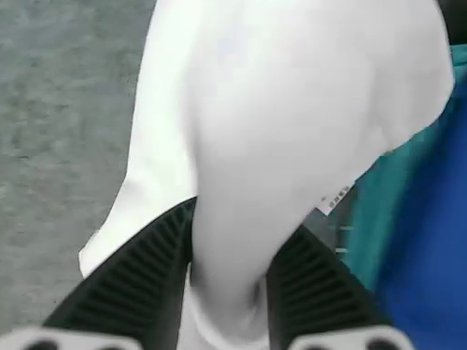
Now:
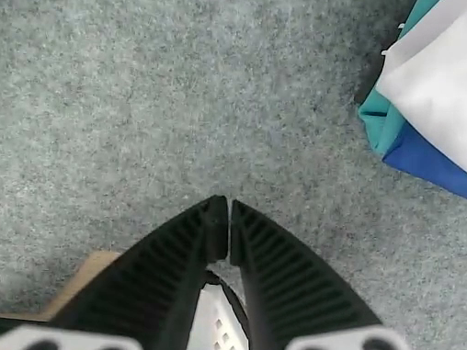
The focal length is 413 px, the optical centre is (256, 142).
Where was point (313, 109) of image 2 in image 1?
hidden
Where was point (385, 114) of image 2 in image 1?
hidden
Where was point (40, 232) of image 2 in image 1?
out of view
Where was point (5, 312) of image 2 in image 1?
out of view
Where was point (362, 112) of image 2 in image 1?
hidden
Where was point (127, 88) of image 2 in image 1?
hidden
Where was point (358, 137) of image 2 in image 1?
hidden
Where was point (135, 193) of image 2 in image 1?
out of view
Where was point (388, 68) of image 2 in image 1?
hidden
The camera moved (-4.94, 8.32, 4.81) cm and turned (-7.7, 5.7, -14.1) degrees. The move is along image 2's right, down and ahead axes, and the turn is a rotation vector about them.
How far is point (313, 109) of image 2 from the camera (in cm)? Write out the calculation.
Same point in image 1: hidden, so can't triangulate
Depth: about 22.4 cm
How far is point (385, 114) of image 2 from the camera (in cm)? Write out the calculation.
Same point in image 1: hidden, so can't triangulate
Depth: about 21.0 cm
